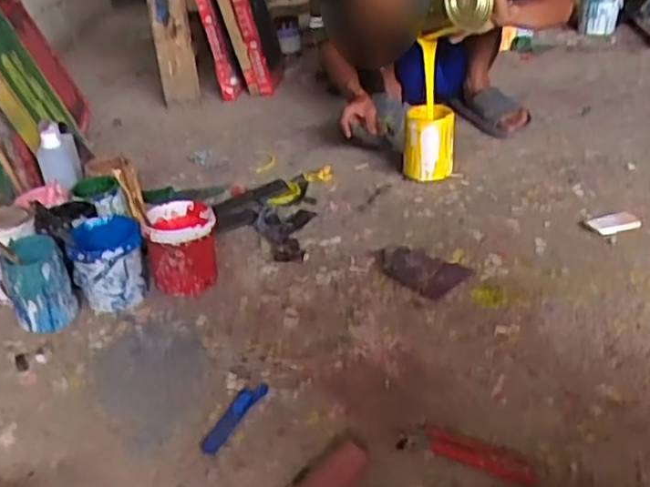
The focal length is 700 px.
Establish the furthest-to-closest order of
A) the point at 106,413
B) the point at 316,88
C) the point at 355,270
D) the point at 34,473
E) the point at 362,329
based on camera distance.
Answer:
the point at 316,88
the point at 355,270
the point at 362,329
the point at 106,413
the point at 34,473

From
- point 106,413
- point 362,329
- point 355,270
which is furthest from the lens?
point 355,270

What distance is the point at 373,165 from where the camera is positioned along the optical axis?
1358 mm

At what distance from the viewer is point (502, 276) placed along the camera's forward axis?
3.572ft

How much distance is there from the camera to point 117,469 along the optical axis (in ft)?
2.761

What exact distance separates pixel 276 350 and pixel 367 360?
0.430 ft

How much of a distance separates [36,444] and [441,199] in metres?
0.744

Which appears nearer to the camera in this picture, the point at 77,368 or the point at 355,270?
the point at 77,368

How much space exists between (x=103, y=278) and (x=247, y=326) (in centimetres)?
24.1

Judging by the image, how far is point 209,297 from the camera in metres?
1.112

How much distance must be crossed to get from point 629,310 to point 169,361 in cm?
65.3

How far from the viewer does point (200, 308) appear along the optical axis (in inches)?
43.23

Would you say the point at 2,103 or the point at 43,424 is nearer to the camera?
the point at 43,424

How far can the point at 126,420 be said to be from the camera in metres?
0.906

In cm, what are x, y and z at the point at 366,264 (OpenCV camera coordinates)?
(6.7, 3.4, 115.6)

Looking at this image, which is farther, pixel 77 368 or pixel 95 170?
pixel 95 170

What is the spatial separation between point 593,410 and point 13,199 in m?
1.006

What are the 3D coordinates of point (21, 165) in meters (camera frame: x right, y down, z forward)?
(-0.565, -0.146, 1.261)

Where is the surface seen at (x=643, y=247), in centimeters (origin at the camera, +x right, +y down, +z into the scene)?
(49.0, 0.6, 111.9)

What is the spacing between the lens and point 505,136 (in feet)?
4.762

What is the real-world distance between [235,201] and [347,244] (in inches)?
9.21

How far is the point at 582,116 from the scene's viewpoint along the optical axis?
1.505 metres

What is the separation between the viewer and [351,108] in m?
1.370
